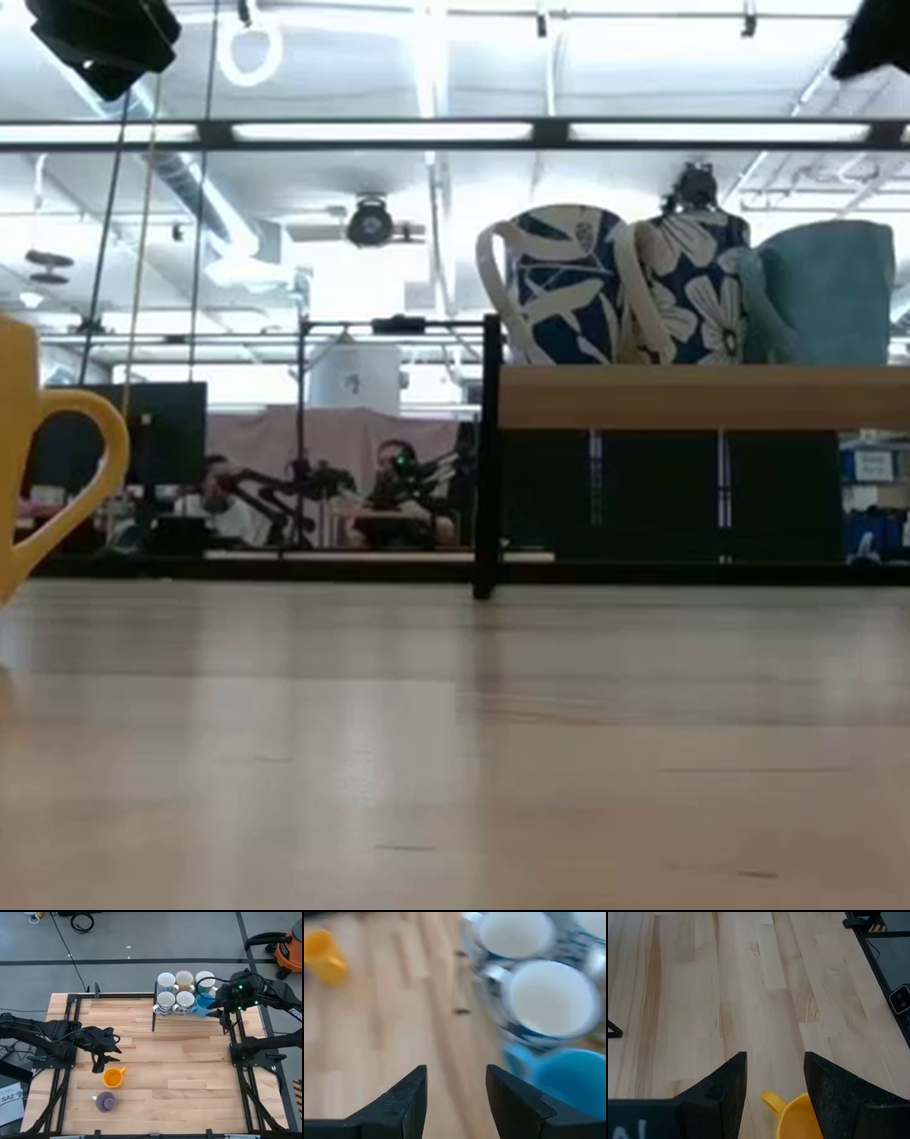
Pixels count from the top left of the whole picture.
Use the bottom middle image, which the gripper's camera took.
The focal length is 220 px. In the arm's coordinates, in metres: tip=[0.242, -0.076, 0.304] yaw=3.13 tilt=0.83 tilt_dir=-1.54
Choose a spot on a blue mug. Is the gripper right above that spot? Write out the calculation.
Blue mug: pixel (590, 1084)
Spot straight below the gripper: (452, 1124)
Error right in the picture ≈ 0.131 m
Error up in the picture ≈ 0.020 m
Picture right, in the arm's axes = (cos(yaw), sin(yaw)) = (cos(3.13), sin(3.13)) = (-1.000, 0.012)
Picture up, in the arm's axes = (-sin(yaw), cos(yaw)) = (-0.012, -1.000)
Move = error right * picture right + error up * picture up = 0.131 * (-1.000, 0.012) + 0.020 * (-0.012, -1.000) = (-0.131, -0.018) m
New position = tip + move = (0.242, -0.076) + (-0.131, -0.018) = (0.111, -0.094) m
Distance to move = sqrt((-0.131)^2 + (-0.018)^2) = 0.132 m
Lined up (within 0.02 m)? 0.132 >= 0.02, so no
